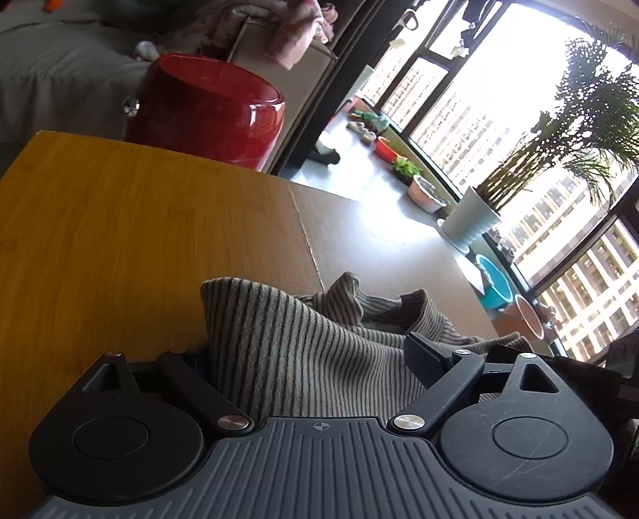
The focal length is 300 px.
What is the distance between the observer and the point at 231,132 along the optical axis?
0.369m

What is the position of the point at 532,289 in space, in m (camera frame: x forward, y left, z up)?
(1.685, -1.464, -0.175)

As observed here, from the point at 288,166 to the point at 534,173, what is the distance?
1.526 metres

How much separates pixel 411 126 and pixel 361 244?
294.4cm

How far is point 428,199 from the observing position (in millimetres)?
2097

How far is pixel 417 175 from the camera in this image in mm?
2267

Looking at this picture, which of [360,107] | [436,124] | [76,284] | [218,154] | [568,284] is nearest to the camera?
[76,284]

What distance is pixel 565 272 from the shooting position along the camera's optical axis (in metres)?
1.504

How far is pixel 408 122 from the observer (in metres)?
2.788

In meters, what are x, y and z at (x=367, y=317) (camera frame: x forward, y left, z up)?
(0.203, -0.032, -0.037)

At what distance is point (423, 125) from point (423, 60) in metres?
0.873

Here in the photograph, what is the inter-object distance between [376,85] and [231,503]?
4005 mm

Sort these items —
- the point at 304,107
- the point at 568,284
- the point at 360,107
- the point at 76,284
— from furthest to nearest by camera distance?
the point at 360,107
the point at 568,284
the point at 304,107
the point at 76,284

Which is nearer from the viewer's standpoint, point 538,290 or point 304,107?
point 304,107

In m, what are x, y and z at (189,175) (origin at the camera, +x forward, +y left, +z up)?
(0.232, 0.112, 0.076)

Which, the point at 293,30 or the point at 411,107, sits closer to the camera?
the point at 293,30

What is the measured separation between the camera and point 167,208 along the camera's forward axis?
0.196 m

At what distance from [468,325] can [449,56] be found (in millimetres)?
3162

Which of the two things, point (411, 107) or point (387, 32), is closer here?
point (387, 32)

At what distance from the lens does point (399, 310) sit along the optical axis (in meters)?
0.210

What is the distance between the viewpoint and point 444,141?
8.053 feet

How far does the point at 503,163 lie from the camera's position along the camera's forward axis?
1.638 metres

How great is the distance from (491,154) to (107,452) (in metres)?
2.657
